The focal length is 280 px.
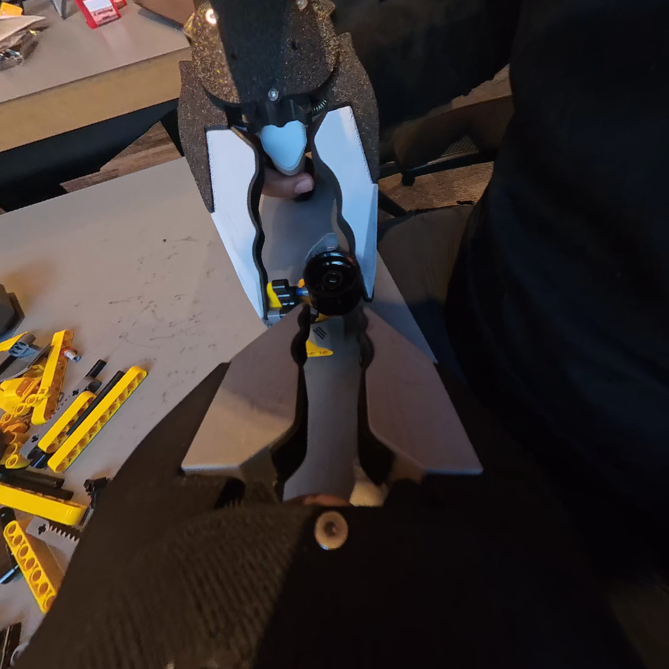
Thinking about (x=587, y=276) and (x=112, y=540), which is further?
(x=587, y=276)

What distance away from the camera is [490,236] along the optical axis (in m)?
0.202

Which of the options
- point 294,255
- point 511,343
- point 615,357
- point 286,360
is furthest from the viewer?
point 294,255

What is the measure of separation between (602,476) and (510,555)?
193 mm

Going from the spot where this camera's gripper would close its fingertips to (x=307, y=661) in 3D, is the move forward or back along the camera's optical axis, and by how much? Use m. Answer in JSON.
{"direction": "back", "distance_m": 0.115}

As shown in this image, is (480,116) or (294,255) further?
(480,116)

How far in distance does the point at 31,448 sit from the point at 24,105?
0.300 metres

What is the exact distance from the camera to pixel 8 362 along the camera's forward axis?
0.683 ft

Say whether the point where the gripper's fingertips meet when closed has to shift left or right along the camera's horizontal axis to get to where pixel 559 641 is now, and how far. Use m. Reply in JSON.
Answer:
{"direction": "right", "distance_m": 0.031}

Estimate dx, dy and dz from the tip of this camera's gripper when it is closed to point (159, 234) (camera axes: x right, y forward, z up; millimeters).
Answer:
(-164, 111, 79)

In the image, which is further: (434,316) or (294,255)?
(434,316)

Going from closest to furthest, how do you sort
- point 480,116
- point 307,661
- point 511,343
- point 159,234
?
point 307,661 < point 511,343 < point 159,234 < point 480,116

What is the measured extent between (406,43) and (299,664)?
0.324 metres

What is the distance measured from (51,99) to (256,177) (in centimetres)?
27.0

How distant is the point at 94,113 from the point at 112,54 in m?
0.058

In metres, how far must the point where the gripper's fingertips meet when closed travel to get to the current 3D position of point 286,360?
0.065

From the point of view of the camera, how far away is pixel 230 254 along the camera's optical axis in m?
0.158

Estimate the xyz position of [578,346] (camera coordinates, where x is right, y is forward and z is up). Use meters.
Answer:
(0.134, 0.154, -0.007)

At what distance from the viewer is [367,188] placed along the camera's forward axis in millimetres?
152

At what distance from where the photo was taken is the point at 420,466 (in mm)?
64

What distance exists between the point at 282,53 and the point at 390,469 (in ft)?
0.619

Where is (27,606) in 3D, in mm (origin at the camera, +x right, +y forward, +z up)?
(-154, 141, -137)

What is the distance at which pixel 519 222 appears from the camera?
177 mm

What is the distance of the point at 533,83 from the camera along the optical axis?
5.86 inches

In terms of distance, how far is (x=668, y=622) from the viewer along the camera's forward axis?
17.3cm

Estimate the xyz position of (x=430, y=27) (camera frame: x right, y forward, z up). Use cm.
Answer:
(7.2, 21.0, 23.0)

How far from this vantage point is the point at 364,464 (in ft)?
0.255
